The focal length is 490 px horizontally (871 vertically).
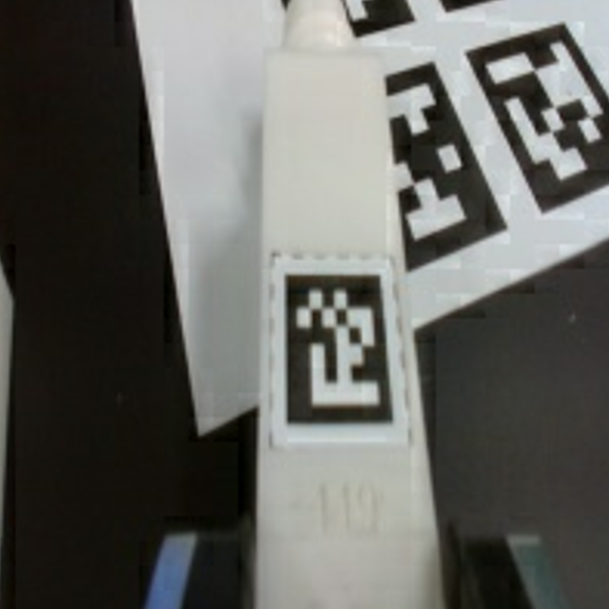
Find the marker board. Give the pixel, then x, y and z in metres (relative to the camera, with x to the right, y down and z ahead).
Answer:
(245, 159), at (-0.018, -0.026, 0.153)

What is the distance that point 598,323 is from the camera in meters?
0.14

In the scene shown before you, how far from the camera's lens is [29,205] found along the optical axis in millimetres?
140

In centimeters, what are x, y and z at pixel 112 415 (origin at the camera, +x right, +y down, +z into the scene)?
(-4.6, 1.5, 11.9)

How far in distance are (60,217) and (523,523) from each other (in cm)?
13.1

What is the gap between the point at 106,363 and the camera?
124 mm

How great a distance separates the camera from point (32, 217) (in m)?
0.14

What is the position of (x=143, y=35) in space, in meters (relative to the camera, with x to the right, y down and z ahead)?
(-0.055, -0.052, 0.170)

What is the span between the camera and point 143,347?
0.13 metres

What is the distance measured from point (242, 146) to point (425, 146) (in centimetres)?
6.0

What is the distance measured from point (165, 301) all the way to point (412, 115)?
90 millimetres

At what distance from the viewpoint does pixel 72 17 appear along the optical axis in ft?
0.56

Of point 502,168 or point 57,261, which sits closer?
point 57,261

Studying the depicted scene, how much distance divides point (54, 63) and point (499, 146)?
0.486ft

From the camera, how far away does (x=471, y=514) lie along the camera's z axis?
0.12 metres

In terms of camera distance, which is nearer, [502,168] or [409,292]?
[409,292]

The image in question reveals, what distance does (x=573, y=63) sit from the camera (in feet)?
0.61

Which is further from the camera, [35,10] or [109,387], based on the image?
[35,10]
